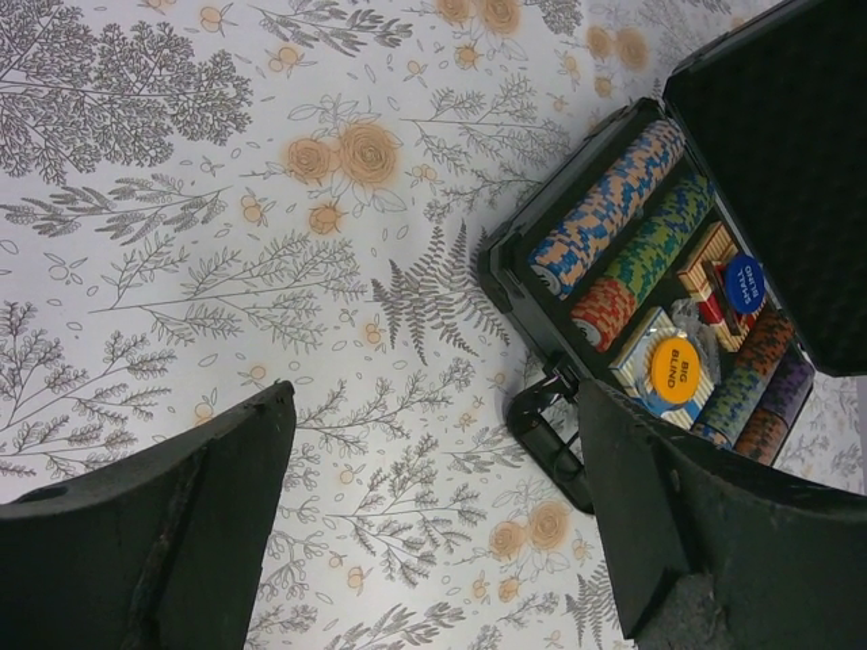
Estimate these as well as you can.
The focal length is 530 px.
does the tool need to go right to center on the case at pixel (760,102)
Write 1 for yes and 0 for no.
1
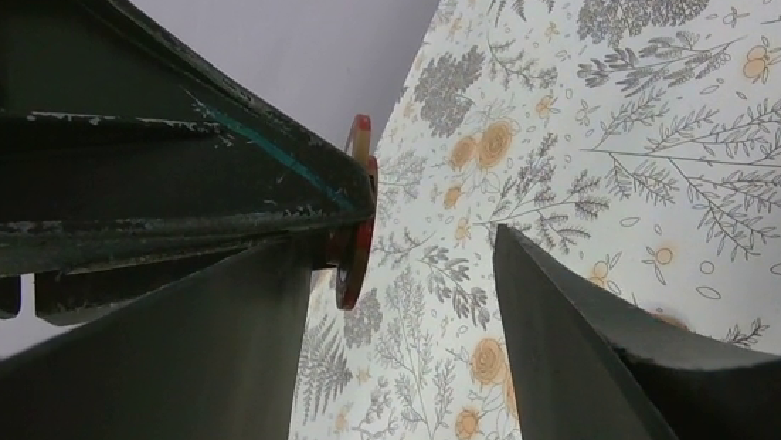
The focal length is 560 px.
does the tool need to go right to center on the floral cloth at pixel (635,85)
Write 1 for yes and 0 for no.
1
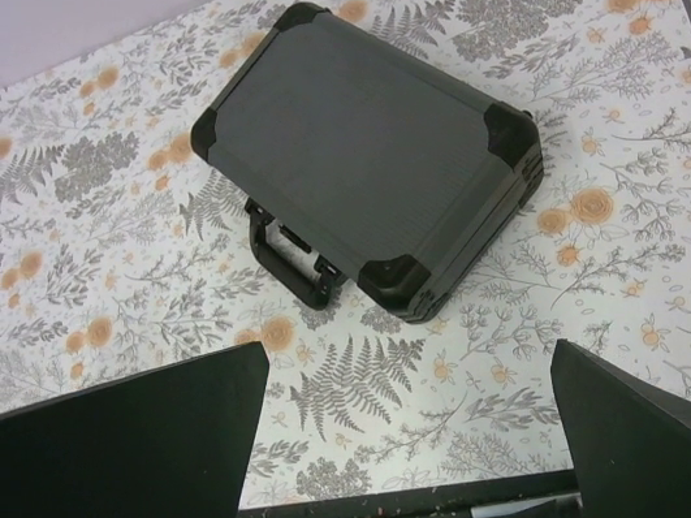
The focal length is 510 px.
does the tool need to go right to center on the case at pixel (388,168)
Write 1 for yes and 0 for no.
0
